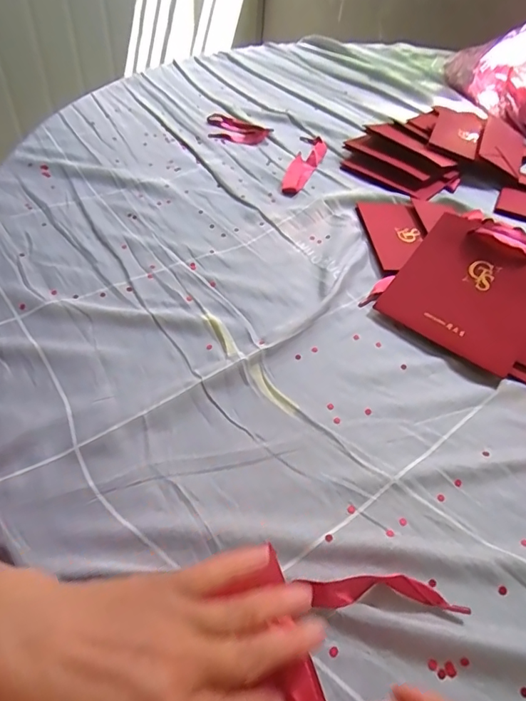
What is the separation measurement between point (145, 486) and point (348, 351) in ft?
0.731

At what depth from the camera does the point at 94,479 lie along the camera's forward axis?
1.160 feet

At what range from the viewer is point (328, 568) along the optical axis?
1.068ft

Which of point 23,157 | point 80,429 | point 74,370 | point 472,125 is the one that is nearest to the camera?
point 80,429

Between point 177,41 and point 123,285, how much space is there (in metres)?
1.653

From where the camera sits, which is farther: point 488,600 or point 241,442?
point 241,442

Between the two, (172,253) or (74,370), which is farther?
(172,253)

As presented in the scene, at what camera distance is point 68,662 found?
0.637ft

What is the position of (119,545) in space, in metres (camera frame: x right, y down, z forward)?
(-0.095, 0.129, 0.320)

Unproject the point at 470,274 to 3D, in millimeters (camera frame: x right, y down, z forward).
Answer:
(212, -78, 486)

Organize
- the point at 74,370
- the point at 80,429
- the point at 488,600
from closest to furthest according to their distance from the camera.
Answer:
the point at 488,600
the point at 80,429
the point at 74,370

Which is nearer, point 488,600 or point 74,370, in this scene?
point 488,600

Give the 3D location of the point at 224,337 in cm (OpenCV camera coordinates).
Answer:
(-3.7, -1.3, 45.4)

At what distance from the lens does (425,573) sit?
325mm

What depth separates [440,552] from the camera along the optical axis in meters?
0.332

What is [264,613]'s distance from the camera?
0.255 meters

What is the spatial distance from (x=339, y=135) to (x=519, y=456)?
0.607 metres

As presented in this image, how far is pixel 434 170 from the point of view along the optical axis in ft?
2.283

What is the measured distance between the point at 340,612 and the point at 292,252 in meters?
0.382

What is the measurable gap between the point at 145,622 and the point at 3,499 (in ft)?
0.566

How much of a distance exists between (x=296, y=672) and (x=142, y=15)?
1875 millimetres

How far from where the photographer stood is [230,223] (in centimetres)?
59.7

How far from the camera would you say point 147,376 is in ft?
1.393
